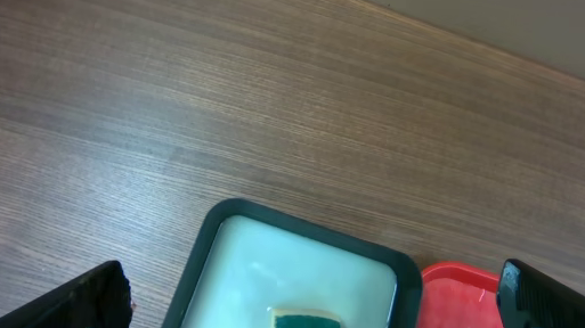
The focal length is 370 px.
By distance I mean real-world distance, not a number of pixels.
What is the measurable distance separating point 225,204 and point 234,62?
0.509ft

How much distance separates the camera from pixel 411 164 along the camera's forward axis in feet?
1.235

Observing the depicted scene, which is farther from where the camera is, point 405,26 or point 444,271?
point 405,26

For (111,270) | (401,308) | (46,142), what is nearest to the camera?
(111,270)

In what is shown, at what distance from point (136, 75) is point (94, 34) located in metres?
0.068

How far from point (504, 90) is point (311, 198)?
262 millimetres

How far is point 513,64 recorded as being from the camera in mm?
423

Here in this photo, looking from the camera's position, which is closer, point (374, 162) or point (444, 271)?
point (444, 271)

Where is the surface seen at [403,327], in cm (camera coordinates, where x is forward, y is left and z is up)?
(31.9, -9.6, -14.2)

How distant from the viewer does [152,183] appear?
1.156 ft

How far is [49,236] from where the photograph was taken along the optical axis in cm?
33.3

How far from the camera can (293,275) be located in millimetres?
333

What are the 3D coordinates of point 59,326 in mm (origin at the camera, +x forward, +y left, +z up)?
(75, 45, -31)

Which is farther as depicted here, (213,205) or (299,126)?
(299,126)

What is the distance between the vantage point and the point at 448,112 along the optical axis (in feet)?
1.304

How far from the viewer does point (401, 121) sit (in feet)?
1.280

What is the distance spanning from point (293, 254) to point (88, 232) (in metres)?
0.181

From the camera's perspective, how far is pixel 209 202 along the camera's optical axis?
0.351 m

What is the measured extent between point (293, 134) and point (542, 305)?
1.023 feet

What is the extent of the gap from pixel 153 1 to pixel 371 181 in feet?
1.012

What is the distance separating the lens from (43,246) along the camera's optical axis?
33.0 centimetres

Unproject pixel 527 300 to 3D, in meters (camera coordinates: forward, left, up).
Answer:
(0.081, -0.053, -0.031)

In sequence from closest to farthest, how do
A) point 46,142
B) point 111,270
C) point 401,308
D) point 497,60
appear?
1. point 111,270
2. point 401,308
3. point 46,142
4. point 497,60
